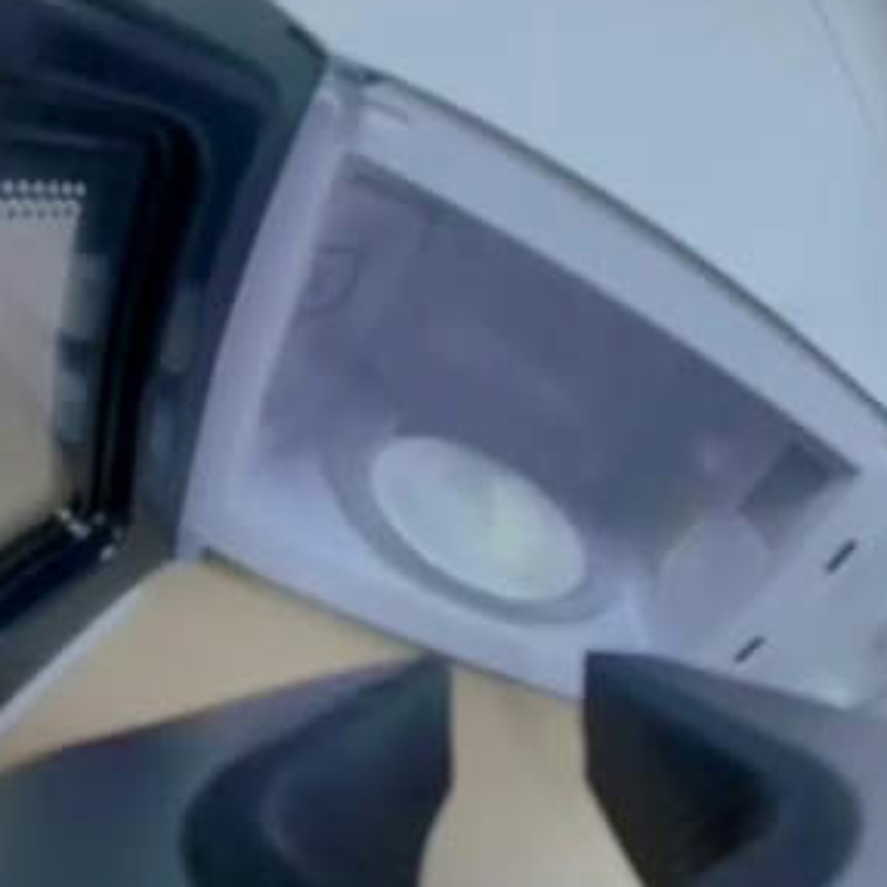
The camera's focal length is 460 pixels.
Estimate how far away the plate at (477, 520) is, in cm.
29.7
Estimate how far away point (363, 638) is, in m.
0.241
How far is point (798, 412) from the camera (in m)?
0.190
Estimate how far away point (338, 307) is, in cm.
35.5
